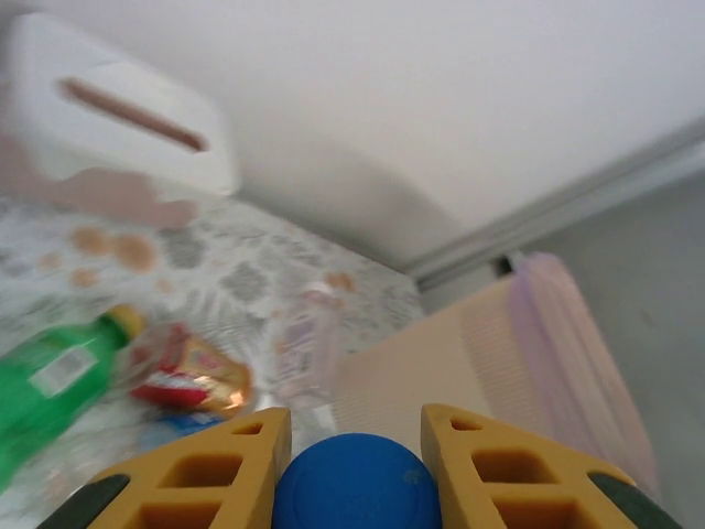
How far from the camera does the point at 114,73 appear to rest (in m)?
0.375

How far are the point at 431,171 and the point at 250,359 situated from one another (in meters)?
0.420

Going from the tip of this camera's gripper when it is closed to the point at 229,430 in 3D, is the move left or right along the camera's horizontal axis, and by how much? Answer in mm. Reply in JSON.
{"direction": "left", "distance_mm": 23}

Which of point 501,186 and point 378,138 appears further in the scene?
point 501,186

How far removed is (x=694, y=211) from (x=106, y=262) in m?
0.914

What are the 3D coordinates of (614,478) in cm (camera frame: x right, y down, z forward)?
(3.8, 3.0, 6.1)

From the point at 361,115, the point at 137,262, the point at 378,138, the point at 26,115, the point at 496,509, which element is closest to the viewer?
the point at 496,509

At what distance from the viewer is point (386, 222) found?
0.823m

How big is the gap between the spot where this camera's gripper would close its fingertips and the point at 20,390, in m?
0.250

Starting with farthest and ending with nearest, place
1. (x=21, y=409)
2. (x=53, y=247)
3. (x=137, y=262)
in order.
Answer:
(x=137, y=262) → (x=53, y=247) → (x=21, y=409)

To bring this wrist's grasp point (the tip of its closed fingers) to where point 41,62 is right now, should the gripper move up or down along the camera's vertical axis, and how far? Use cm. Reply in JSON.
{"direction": "up", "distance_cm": 18.6}

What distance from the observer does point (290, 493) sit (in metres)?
0.071

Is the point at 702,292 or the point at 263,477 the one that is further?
the point at 702,292

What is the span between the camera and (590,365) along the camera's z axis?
377mm

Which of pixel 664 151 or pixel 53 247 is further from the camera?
pixel 664 151

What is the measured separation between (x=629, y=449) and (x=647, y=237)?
0.568m

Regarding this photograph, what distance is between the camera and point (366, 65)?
1.610 ft

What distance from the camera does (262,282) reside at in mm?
549

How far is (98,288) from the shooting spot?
1.226ft

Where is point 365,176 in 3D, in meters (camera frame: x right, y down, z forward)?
(0.027, -0.138, 0.684)

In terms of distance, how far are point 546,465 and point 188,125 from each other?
443 mm

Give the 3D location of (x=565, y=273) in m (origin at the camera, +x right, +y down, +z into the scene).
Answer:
(0.216, 0.009, 0.428)

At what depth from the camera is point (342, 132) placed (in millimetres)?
582

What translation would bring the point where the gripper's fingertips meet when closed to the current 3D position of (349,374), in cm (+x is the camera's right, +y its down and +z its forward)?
(0.1, 10.3, 45.5)

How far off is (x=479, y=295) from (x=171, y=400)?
12.65 inches

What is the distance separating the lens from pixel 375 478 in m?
0.072

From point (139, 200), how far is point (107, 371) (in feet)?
0.534
